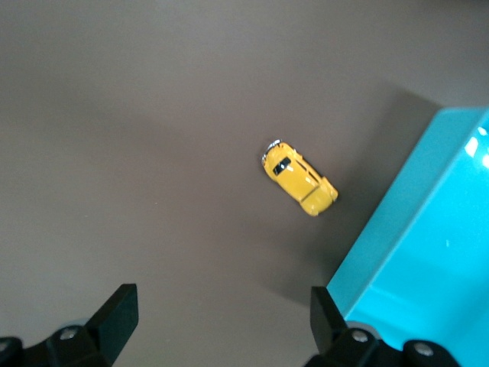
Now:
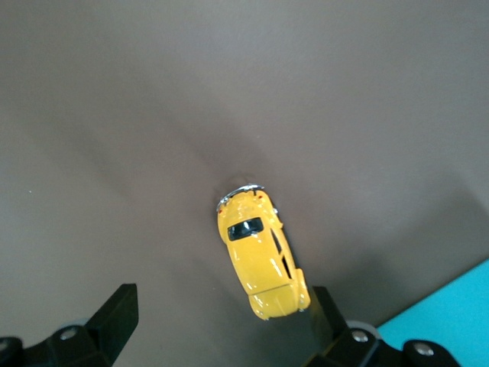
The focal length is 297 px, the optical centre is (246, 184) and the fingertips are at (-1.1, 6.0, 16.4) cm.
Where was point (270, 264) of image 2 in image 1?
[304, 180]
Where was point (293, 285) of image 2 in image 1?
[323, 187]
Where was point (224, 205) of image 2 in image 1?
[265, 160]
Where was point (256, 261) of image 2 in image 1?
[296, 182]
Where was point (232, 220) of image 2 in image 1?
[273, 165]
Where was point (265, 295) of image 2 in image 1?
[309, 199]
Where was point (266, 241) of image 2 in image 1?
[295, 167]
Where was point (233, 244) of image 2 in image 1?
[279, 177]
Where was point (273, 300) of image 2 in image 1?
[316, 200]
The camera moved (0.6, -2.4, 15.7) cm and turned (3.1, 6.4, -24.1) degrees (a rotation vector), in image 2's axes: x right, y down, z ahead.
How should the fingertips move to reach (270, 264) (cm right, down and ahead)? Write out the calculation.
Same point in image 1: (304, 180)
Lens distortion: small
Without the rotation = (304, 180) rotated by (-3.1, -6.4, 24.1) degrees = (265, 212)
Parallax in y = 212 - 264 = -52 px
Pixels from centre = 212 - 184 = 28 px
Depth = (focal length * move down - pixels from centre * move ahead) / parallax = (297 * (-2.4) - 28 * 15.7) / (-52) = (-712.8 - 439.6) / (-52) = -1152.4 / (-52) = 22.2 cm
Right of the camera = (x - centre x) * depth / focal length = (270 - 246) * 22.2 / 297 = 1.8 cm
Down from the camera = (y - centre y) * depth / focal length = (264 - 184) * 22.2 / 297 = 6.0 cm
Offset = (right, down, depth) - fingertips = (1.8, 6.0, 22.2) - (-1.1, 6.0, 16.4) = (2.9, 0.0, 5.8) cm
If I closed now, would that point be between the fingertips? no
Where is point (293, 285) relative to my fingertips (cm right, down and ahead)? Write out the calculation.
Same point in image 1: (323, 187)
Lens distortion: small
Without the rotation = (323, 187) rotated by (-3.1, -6.4, 24.1) degrees = (279, 226)
Parallax in y = 226 - 285 = -59 px
Pixels from centre = 226 - 184 = 42 px
Depth = (focal length * move down - pixels from centre * move ahead) / parallax = (297 * (-2.4) - 42 * 15.7) / (-59) = (-712.8 - 659.4) / (-59) = -1372.2 / (-59) = 23.3 cm
Right of the camera = (x - centre x) * depth / focal length = (293 - 246) * 23.3 / 297 = 3.7 cm
Down from the camera = (y - centre y) * depth / focal length = (285 - 184) * 23.3 / 297 = 7.9 cm
Offset = (right, down, depth) - fingertips = (3.7, 7.9, 23.3) - (-1.1, 6.0, 16.4) = (4.8, 1.9, 6.9) cm
If I closed now, would that point be between the fingertips? no
